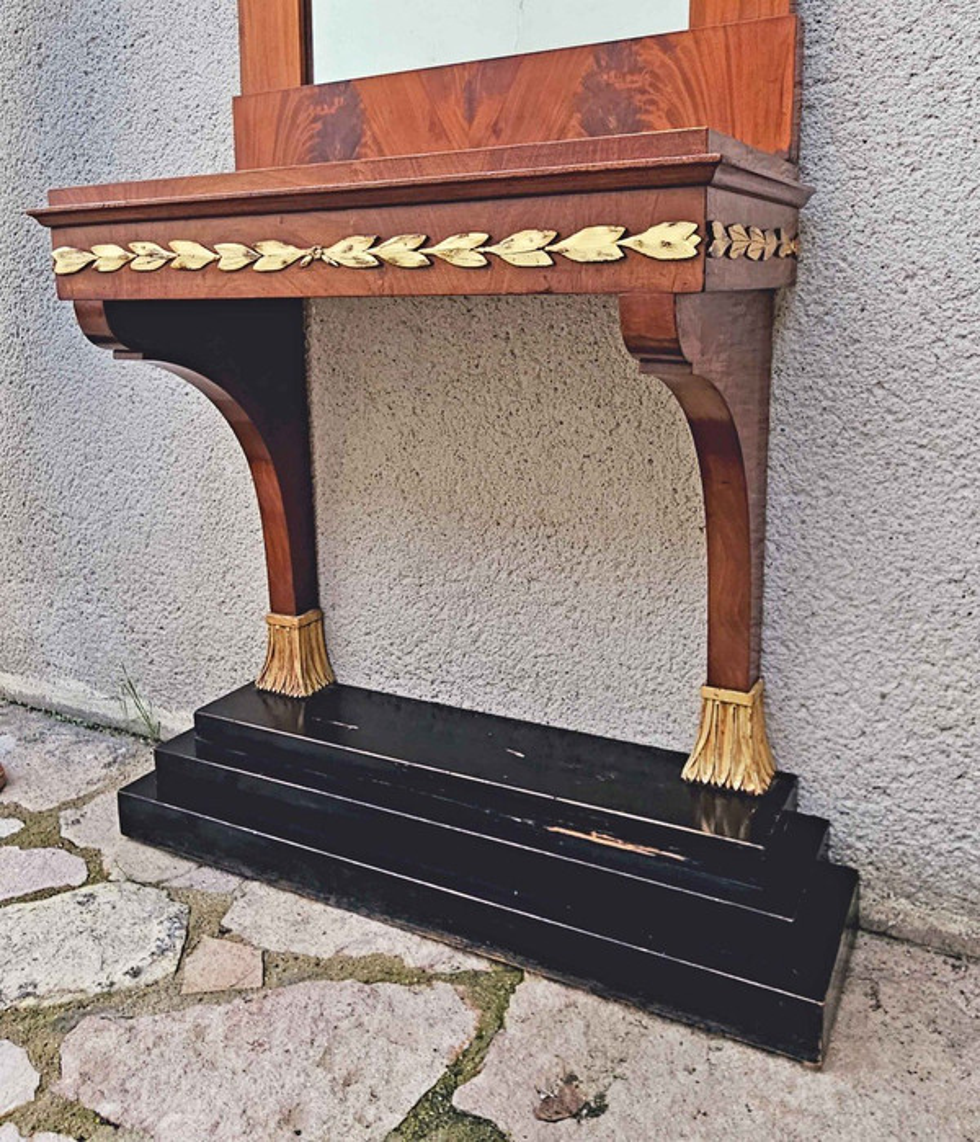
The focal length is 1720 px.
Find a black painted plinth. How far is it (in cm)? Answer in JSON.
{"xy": [518, 850], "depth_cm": 193.4}
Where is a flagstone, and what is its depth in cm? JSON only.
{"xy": [334, 932], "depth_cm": 200.6}
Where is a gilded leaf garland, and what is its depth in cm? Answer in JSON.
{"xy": [391, 252], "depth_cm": 172.7}
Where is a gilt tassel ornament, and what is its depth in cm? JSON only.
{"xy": [732, 742], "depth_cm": 196.8}
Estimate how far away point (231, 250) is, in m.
1.822
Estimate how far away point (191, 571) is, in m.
2.458
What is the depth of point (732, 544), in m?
1.917
